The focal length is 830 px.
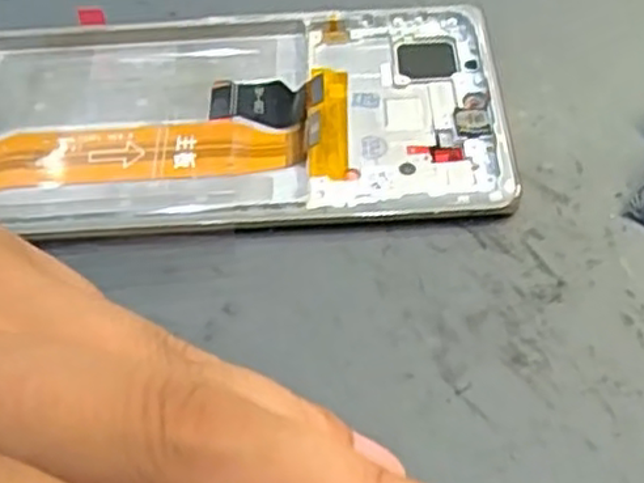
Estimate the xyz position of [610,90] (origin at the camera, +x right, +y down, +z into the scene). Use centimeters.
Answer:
(7.4, -3.8, 20.9)

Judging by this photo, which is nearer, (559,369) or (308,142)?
(559,369)

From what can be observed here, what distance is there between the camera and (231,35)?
0.742 ft

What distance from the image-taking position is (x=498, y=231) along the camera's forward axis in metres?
0.184

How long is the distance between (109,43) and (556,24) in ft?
0.402

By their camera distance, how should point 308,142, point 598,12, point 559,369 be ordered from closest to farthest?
1. point 559,369
2. point 308,142
3. point 598,12

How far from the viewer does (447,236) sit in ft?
0.605

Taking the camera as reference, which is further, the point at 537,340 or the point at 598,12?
the point at 598,12

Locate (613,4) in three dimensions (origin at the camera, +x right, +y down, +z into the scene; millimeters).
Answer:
(82, -67, 231)

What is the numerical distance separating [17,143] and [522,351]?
13.2 cm

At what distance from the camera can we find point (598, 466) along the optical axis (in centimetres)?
15.0

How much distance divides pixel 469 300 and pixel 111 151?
95 millimetres

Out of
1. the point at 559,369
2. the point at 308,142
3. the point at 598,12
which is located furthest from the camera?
the point at 598,12

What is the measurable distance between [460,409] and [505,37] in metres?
0.108

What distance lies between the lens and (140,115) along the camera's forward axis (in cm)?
21.1

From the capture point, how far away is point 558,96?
209 millimetres

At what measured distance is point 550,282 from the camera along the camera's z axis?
0.175m

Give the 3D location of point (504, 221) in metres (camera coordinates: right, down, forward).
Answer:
(0.041, -0.004, 0.185)

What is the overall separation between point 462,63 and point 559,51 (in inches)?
1.12

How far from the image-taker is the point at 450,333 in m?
0.170

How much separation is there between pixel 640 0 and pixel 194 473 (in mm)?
194

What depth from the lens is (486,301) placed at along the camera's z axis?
0.570 ft
